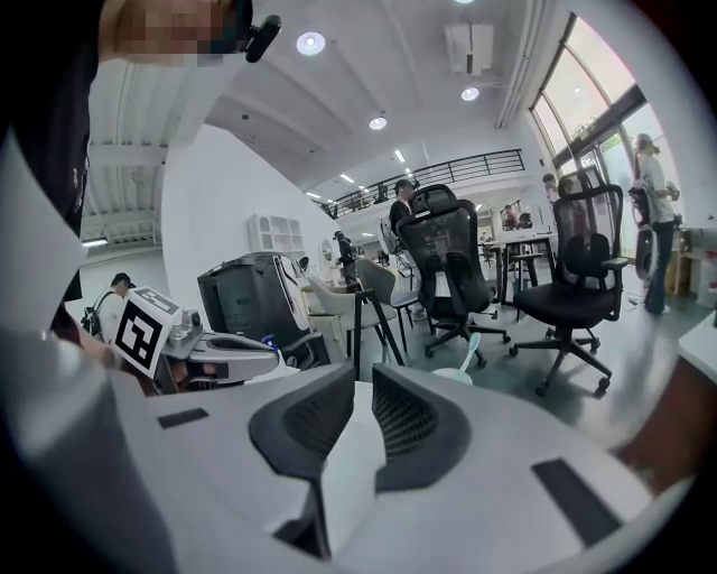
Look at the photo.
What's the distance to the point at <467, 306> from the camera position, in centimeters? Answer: 90.5
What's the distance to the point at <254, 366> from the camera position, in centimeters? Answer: 16.9
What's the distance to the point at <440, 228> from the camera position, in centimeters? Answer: 89.1
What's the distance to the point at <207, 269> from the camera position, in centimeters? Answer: 174.8
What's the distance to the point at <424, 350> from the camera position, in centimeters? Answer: 129.4
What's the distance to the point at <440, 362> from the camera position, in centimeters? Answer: 107.7
